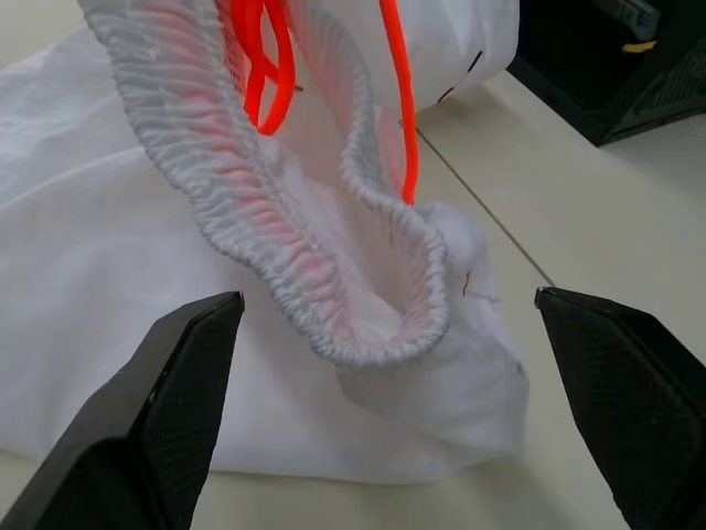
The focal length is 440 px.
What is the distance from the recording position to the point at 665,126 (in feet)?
1.180

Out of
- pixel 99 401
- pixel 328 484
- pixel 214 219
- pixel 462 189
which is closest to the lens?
pixel 99 401

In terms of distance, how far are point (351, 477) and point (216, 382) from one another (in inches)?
2.75

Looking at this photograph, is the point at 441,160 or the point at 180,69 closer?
the point at 180,69

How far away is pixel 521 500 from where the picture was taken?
0.135m

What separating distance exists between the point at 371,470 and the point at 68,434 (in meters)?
0.096

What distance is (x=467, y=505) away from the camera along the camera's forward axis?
13.4 cm

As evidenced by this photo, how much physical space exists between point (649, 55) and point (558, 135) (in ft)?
0.243

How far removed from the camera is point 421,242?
0.281 ft

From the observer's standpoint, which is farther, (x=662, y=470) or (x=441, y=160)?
(x=441, y=160)

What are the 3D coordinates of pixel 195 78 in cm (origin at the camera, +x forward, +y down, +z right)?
(8.5, -3.7, -3.1)

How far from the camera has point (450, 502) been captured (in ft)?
0.441

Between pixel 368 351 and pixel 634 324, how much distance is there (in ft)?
0.149

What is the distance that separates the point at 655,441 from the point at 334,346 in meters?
0.052

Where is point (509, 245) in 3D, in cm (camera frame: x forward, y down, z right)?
(22.2, -1.0, 8.1)

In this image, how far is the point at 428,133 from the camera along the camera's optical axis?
26.3 centimetres

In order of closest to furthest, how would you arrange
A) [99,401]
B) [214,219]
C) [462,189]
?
[99,401], [214,219], [462,189]

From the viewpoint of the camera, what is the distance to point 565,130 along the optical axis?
30.9cm

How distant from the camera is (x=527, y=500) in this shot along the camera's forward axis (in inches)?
5.30

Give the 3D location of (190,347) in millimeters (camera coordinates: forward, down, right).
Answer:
(71, 14, -26)

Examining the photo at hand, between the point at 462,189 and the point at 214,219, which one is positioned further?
the point at 462,189

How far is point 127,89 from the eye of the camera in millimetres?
80

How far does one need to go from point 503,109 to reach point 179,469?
30.2 centimetres
